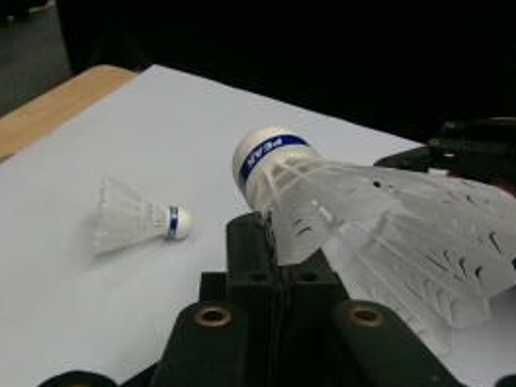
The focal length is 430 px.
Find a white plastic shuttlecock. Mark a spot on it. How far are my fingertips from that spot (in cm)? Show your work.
Where the fingertips would meet: pixel (263, 260), depth ≈ 11.2 cm
White plastic shuttlecock: pixel (133, 219), depth ≈ 32.5 cm
Ahead = object depth − fingertip depth = 32.5 − 11.2 = 21.3 cm
Right of the fingertips ≈ -7.9 cm
Down from the fingertips ≈ -1.8 cm
Distance = √(ahead² + right² + down²) = √(21.3² + (-7.9)² + (-1.8)²) = 22.8 cm
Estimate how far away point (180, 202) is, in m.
0.396
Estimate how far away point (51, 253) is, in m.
0.345
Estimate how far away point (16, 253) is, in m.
0.343
